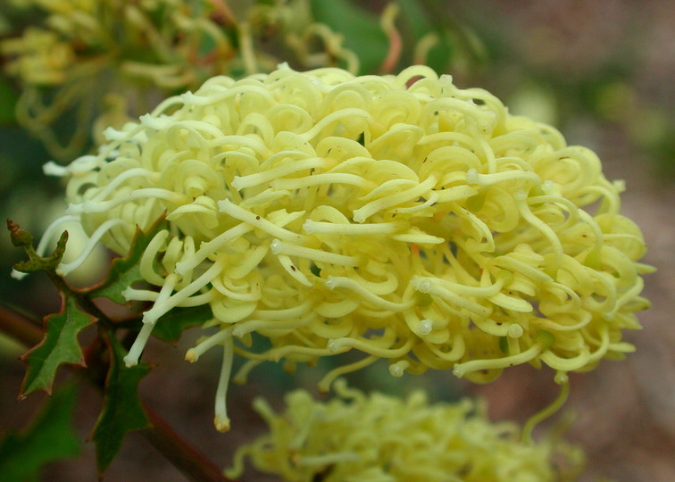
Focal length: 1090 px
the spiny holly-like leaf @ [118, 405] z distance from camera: 121 mm
